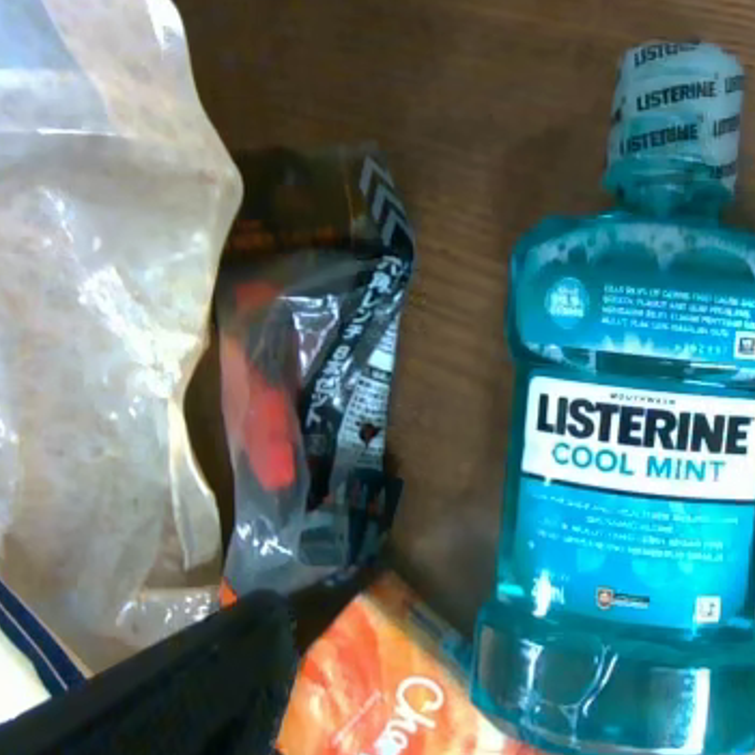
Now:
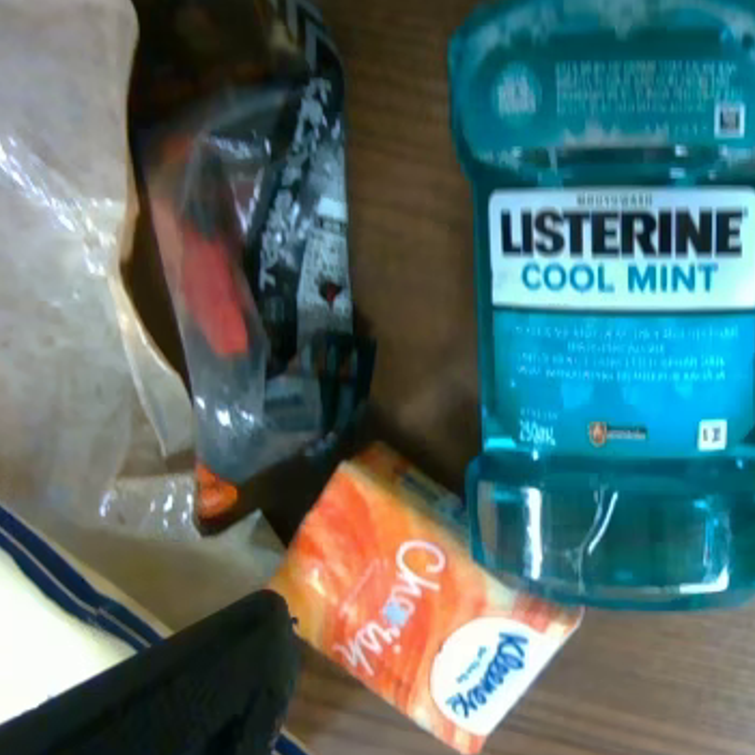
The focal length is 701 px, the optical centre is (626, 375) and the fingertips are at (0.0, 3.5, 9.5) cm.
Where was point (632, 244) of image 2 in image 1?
[653, 437]
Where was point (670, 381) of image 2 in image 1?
[674, 558]
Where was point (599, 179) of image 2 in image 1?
[630, 379]
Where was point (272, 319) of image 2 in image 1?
[312, 453]
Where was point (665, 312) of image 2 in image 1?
[676, 498]
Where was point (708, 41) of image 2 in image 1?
[735, 280]
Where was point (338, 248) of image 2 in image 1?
[381, 394]
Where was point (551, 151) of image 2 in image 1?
[592, 351]
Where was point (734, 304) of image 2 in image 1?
[737, 496]
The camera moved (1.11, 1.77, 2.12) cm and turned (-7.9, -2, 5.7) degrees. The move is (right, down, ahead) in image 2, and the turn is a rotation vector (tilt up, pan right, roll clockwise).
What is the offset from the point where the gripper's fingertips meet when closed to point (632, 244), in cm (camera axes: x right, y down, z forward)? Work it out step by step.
In image 1: (653, 437)
Lens distortion: small
Without the rotation = (653, 437) rotated by (7.9, 2, -5.7) degrees = (679, 336)
Disparity in y = 336 - 244 = 92 px
Pixels from centre = 336 - 375 = -39 px
Depth = (focal length * move down - pixels from centre * move ahead) / disparity = (701 * 1.77 - (-39) * 2.12) / 92 = (1240.77 - (-82.68)) / 92 = 1323.45 / 92 = 14.4 cm
Right of the camera = (x - centre x) * depth / focal length = (632 - 626) * 14.4 / 701 = 0.1 cm
Down from the camera = (y - centre y) * depth / focal length = (244 - 375) * 14.4 / 701 = -2.7 cm
From the fingertips = (right, down, depth) - fingertips = (0.1, -2.7, 14.4) - (0.0, 3.5, 9.5) = (0.1, -6.2, 4.9) cm
Would the fingertips close on that exact spot? no
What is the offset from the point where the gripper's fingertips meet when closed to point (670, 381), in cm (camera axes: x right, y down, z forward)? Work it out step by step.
In image 1: (674, 558)
Lens distortion: small
Without the rotation = (674, 558) rotated by (7.9, 2, -5.7) degrees = (710, 452)
Disparity in y = 452 - 381 = 71 px
Pixels from centre = 452 - 375 = 77 px
Depth = (focal length * move down - pixels from centre * move ahead) / disparity = (701 * 1.77 - 77 * 2.12) / 71 = (1240.77 - 163.24) / 71 = 1077.53 / 71 = 15.2 cm
Right of the camera = (x - centre x) * depth / focal length = (670 - 626) * 15.2 / 701 = 1.0 cm
Down from the camera = (y - centre y) * depth / focal length = (381 - 375) * 15.2 / 701 = 0.1 cm
From the fingertips = (right, down, depth) - fingertips = (1.0, 0.1, 15.2) - (0.0, 3.5, 9.5) = (1.0, -3.4, 5.7) cm
Would the fingertips close on that exact spot? no
